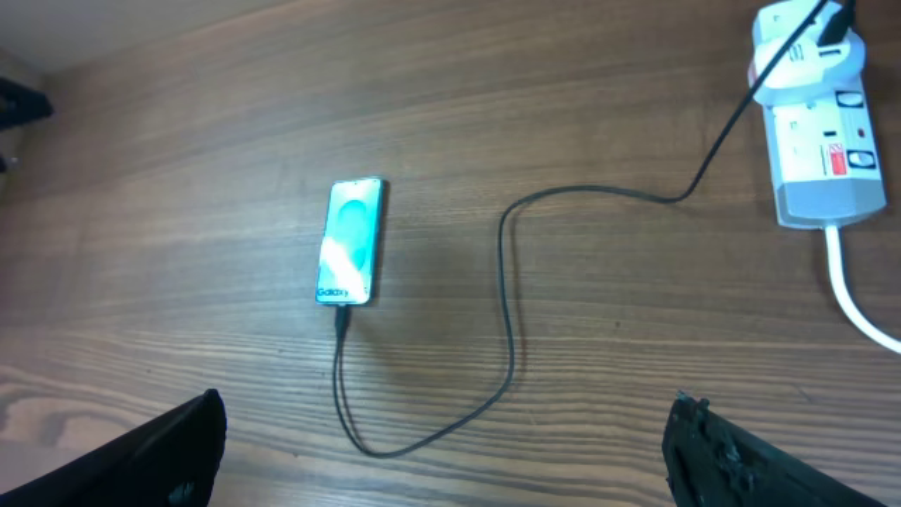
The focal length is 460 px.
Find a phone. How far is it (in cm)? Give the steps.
Pixel: (345, 280)
Endpoints: (342, 303), (357, 181)
Size in pixels = √((357 - 342)² + (303 - 181)²) = 123 px
True size ≈ 14.3 cm
Distance from the camera = focal length · true size / size in pixels = 460 · 14.3 / 123 = 53.5 cm
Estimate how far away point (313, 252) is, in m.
0.54
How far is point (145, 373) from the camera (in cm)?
56.8
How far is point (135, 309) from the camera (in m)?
0.61
